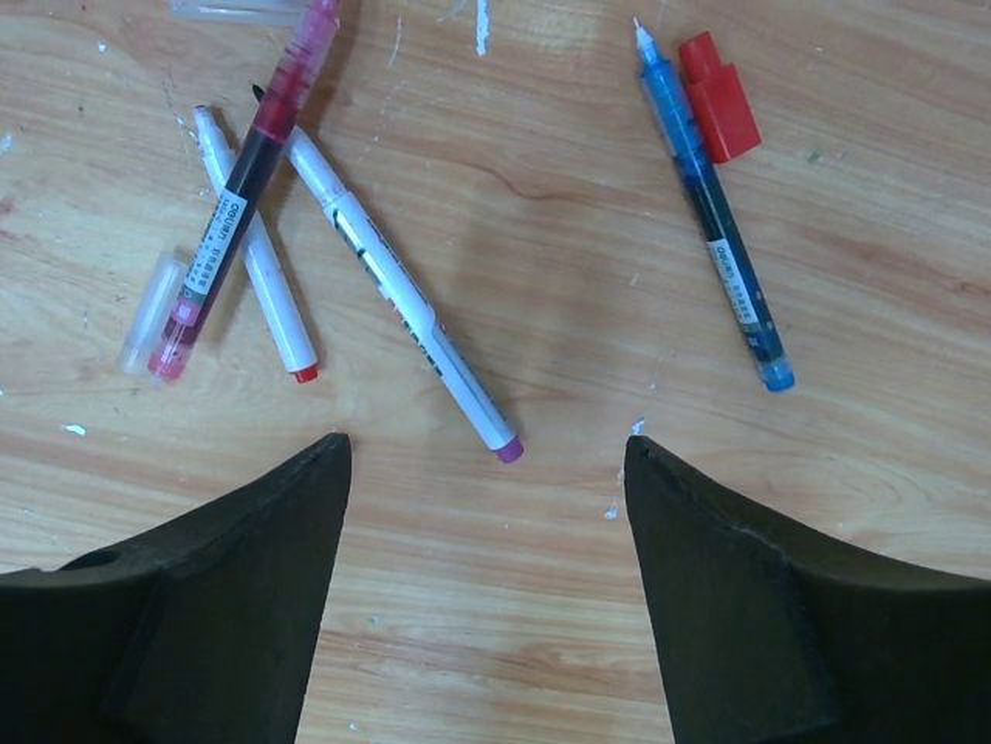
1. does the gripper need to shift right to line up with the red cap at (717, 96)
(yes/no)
Yes
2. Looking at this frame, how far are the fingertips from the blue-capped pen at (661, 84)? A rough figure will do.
Around 11 cm
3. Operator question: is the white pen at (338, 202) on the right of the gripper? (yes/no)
No
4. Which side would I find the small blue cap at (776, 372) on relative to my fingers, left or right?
Right
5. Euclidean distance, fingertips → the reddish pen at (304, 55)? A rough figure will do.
Around 11 cm
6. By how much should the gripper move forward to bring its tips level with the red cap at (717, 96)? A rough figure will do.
Around 8 cm
